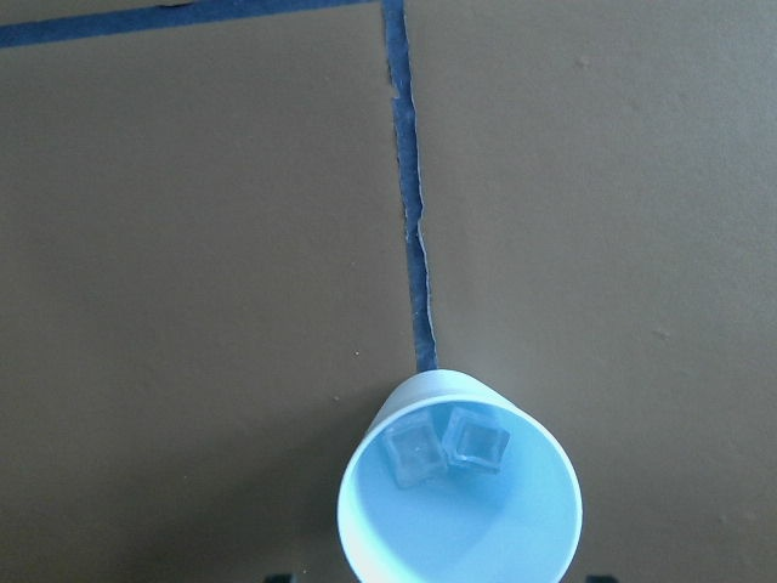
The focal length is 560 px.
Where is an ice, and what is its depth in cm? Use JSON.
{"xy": [414, 446], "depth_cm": 24.8}
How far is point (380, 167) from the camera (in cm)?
25.0
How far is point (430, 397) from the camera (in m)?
0.177
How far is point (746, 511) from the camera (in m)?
0.259
